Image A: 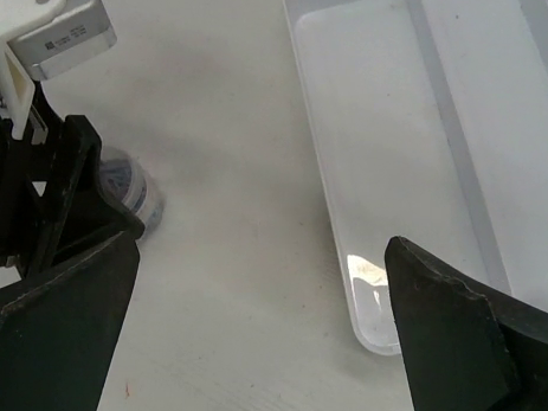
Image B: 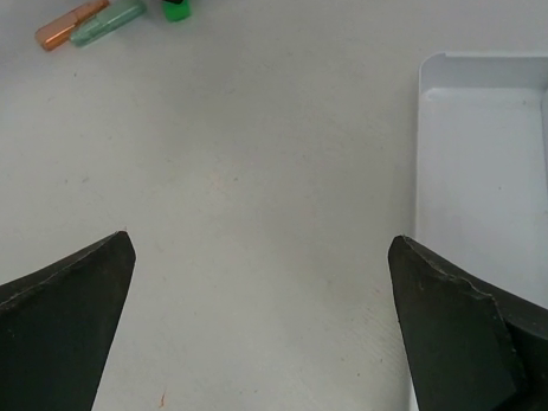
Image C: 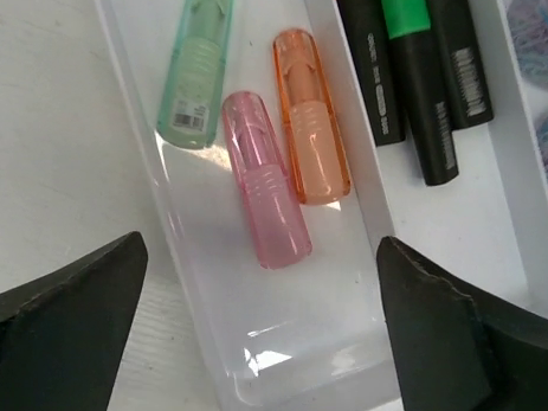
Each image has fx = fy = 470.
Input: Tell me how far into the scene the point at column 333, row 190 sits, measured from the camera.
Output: 22.2cm
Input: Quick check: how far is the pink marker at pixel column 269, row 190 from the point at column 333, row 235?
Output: 4.3cm
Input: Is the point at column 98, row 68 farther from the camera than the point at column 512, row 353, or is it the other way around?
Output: the point at column 98, row 68
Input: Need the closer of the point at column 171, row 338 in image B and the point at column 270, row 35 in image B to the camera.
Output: the point at column 171, row 338 in image B
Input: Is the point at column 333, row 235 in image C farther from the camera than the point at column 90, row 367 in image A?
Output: yes
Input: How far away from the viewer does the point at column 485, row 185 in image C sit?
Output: 24.4cm
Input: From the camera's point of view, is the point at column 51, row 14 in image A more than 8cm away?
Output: yes
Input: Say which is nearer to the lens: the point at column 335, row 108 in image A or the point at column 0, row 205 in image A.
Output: the point at column 0, row 205 in image A
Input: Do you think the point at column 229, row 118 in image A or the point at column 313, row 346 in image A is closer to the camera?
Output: the point at column 313, row 346 in image A
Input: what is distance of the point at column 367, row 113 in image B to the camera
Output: 38.0cm
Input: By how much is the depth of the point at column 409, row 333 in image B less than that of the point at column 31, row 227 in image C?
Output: 8.9cm
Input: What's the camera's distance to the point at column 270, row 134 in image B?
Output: 39.1cm
